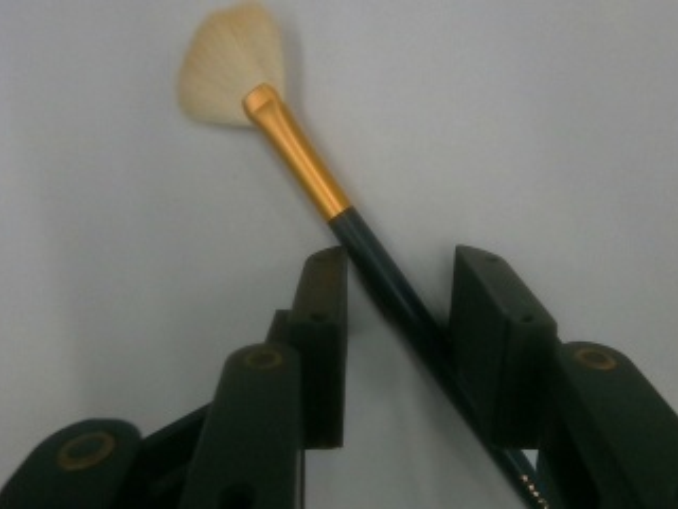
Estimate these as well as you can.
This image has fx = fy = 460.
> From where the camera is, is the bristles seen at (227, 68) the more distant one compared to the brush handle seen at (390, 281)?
yes
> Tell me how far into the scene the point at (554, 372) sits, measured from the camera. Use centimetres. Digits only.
6.5
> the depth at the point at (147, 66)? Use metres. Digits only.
0.115
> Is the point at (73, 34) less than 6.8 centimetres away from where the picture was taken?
no
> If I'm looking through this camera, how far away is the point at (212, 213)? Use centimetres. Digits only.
11.4
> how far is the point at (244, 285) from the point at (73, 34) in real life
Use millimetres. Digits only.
76
